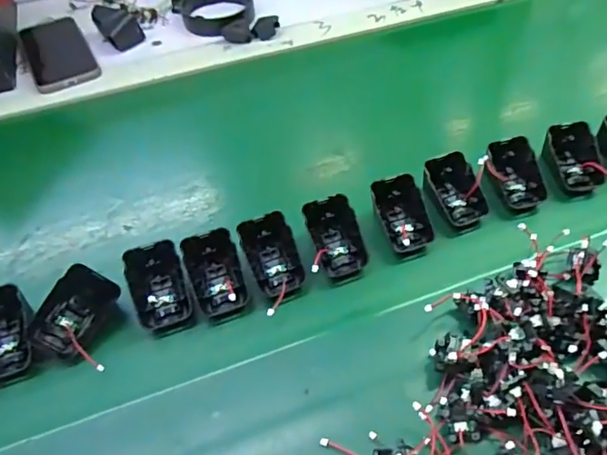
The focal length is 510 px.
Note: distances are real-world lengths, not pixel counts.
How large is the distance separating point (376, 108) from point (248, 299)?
0.608 metres

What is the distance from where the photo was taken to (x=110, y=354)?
41.6 cm

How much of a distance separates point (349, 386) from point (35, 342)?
248 millimetres

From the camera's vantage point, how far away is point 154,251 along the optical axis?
0.428m

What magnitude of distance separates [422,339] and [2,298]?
33.2cm

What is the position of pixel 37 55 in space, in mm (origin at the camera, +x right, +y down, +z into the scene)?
(-398, -258, 793)

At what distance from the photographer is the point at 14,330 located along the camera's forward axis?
427 millimetres

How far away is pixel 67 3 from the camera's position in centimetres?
77.0

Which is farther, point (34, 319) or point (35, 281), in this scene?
point (35, 281)

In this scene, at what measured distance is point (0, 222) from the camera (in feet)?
2.339

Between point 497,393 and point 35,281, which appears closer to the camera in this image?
point 497,393

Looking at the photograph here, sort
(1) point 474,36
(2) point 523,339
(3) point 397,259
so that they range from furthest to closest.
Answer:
(1) point 474,36 > (3) point 397,259 > (2) point 523,339

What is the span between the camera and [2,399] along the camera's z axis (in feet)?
1.354

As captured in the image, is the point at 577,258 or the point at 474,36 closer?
the point at 577,258

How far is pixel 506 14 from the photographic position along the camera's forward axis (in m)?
0.757

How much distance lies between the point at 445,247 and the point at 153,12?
0.533 meters

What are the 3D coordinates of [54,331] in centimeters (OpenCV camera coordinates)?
(-19.6, 8.2, 41.5)

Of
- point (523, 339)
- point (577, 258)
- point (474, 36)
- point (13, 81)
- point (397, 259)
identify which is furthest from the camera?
point (474, 36)

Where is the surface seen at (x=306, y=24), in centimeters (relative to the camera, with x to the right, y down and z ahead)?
(0.5, -27.1, 68.7)

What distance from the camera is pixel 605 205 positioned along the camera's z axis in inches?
18.72

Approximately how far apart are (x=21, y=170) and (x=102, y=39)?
20.1cm

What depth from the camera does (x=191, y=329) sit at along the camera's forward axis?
1.412 ft

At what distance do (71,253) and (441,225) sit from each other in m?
0.341
